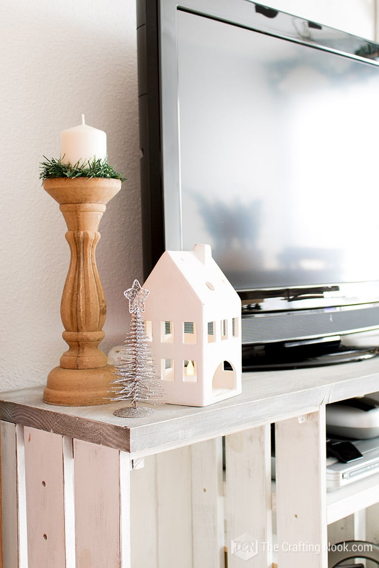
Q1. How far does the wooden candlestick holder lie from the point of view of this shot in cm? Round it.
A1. about 120 centimetres

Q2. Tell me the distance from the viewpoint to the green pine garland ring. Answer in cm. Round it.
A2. about 117 centimetres

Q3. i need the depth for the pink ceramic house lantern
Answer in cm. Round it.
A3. about 119 centimetres

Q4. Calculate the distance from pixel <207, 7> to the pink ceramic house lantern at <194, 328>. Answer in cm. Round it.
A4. about 54 centimetres

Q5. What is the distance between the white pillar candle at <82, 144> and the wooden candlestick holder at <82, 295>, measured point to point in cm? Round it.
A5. about 20 centimetres

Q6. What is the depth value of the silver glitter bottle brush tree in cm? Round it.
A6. about 113 centimetres

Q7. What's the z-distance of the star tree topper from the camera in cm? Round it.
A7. about 115 centimetres

